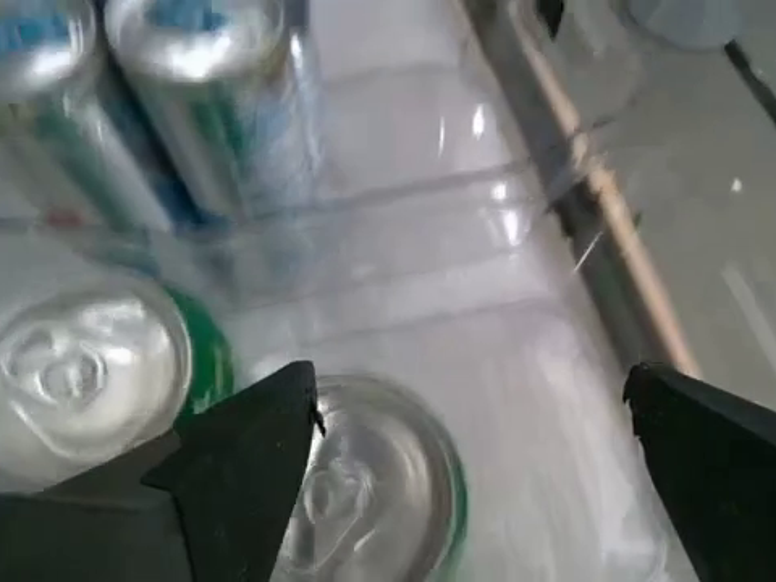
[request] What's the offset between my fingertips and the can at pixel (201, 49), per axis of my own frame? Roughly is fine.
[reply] 3 inches to the left / 3 inches up / 3 inches forward
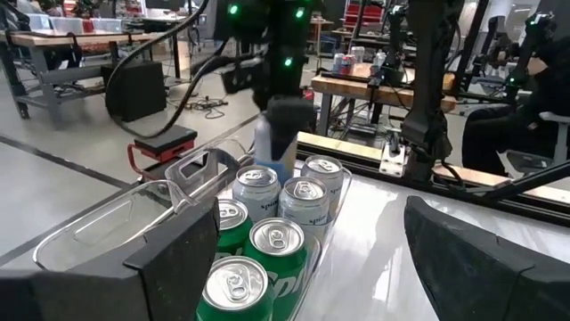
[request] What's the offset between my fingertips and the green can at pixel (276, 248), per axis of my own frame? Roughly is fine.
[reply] 1 inch to the left / 4 inches down / 5 inches forward
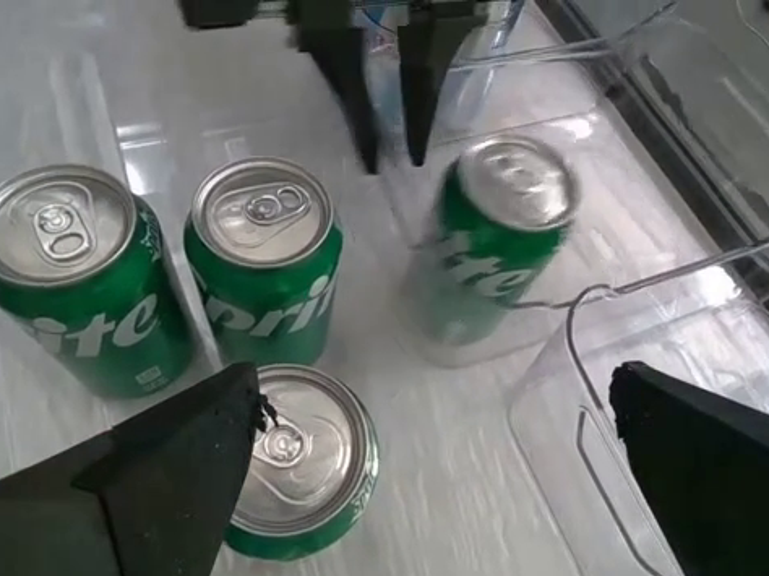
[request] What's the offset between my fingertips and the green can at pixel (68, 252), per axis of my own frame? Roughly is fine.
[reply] 5 inches to the left / 0 inches up / 3 inches forward
